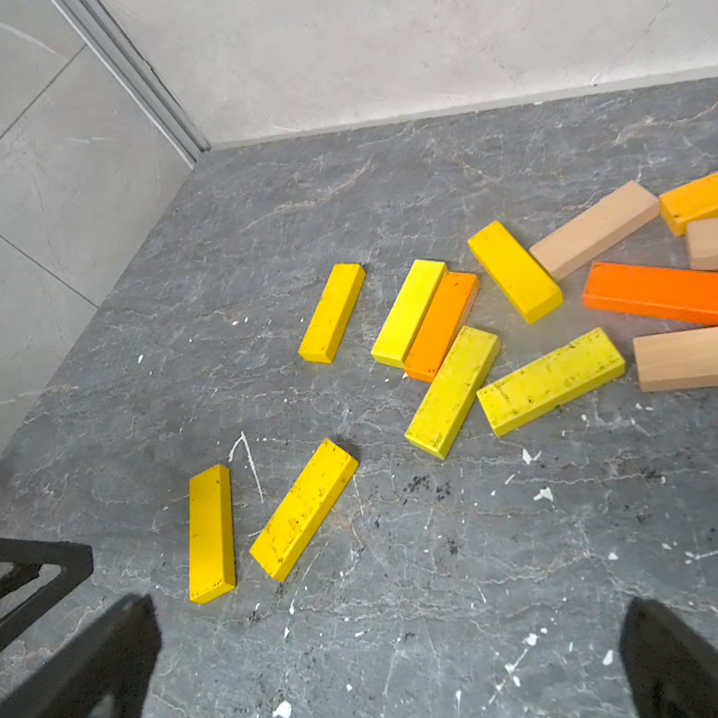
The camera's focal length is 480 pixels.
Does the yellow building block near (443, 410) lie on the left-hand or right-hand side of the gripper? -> right
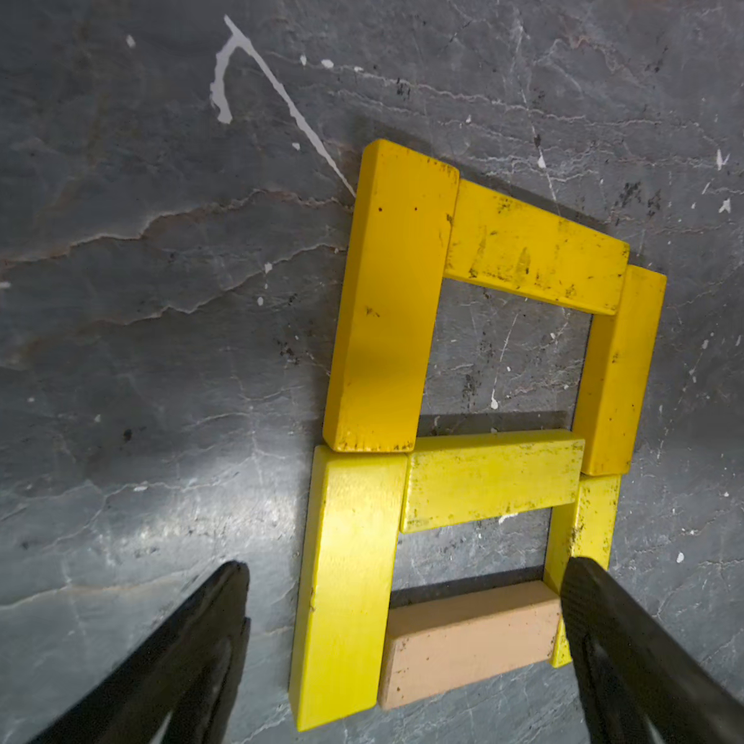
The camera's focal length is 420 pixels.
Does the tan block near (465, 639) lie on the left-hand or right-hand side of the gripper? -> right
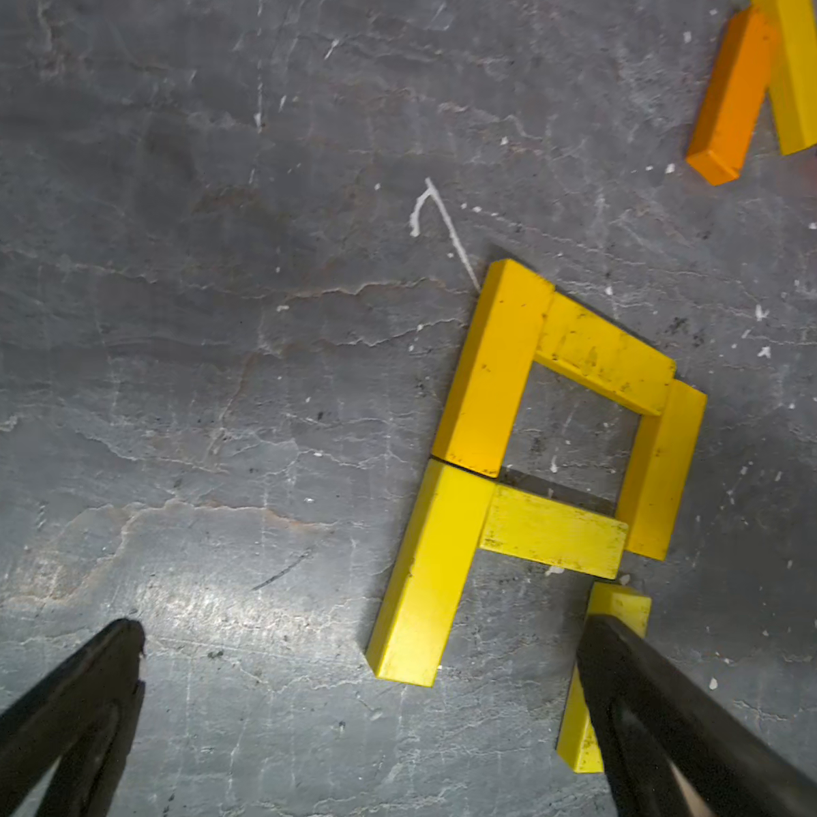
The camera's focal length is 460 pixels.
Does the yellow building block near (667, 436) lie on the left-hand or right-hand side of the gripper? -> right
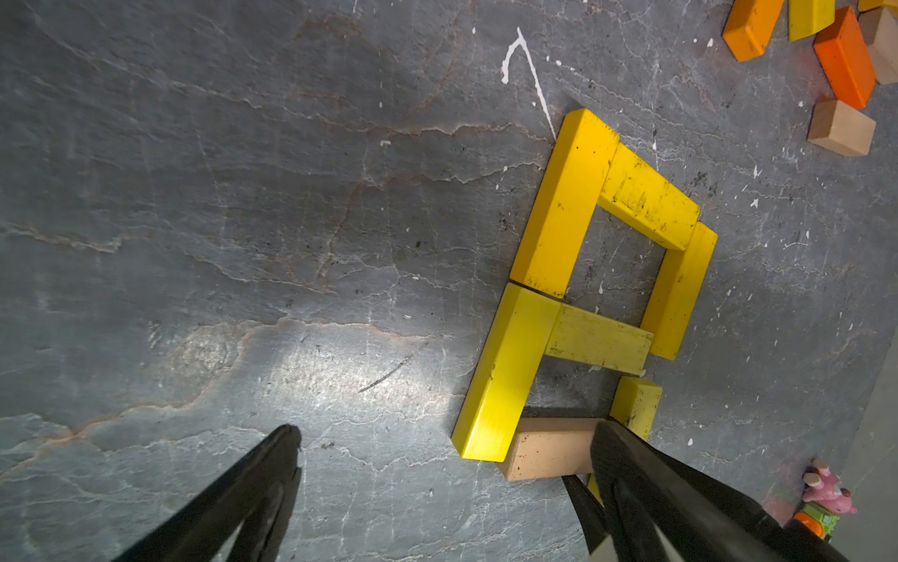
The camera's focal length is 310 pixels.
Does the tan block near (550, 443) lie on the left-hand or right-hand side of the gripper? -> right
